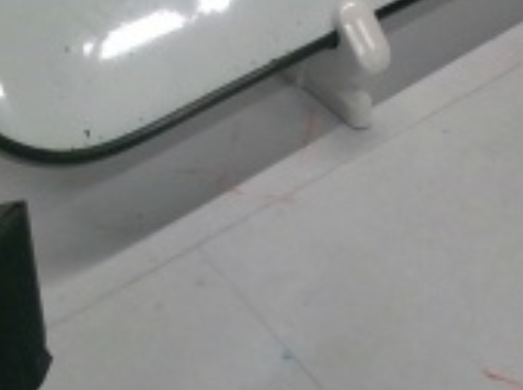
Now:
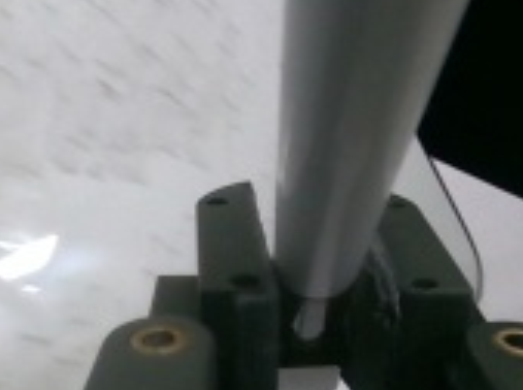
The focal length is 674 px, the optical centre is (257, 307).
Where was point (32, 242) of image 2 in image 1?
out of view
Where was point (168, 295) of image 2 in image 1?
on the gripper
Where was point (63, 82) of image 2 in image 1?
out of view
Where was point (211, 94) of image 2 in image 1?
out of view
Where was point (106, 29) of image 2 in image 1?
out of view
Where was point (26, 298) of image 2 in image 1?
out of view
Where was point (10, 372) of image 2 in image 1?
out of view
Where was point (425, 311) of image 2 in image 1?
on the gripper
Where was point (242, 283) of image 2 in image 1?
on the gripper
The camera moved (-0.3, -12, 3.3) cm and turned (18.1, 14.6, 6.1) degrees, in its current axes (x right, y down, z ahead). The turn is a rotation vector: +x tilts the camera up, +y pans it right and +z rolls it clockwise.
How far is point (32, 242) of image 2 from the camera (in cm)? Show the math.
In image 1: out of view, so can't triangulate
Depth by eye ~ 19.8 cm
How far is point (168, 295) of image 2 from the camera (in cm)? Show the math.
In image 1: it moves with the camera, so can't triangulate
Depth by eye ~ 9.5 cm
